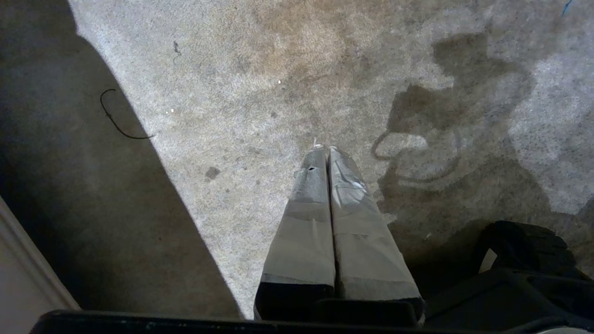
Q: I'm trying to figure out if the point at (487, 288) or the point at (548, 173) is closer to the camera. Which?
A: the point at (487, 288)
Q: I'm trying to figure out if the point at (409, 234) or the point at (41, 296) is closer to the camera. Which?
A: the point at (41, 296)
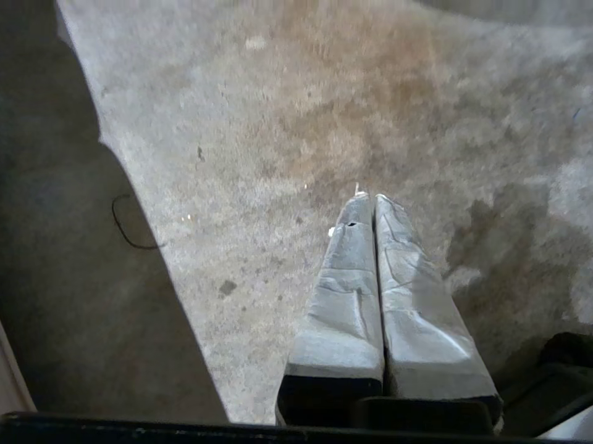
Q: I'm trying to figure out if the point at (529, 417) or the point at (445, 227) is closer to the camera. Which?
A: the point at (529, 417)
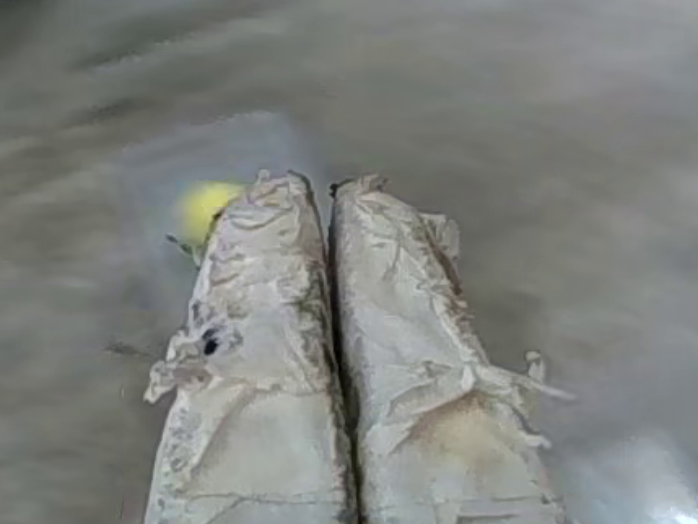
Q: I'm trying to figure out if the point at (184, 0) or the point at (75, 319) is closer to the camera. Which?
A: the point at (75, 319)
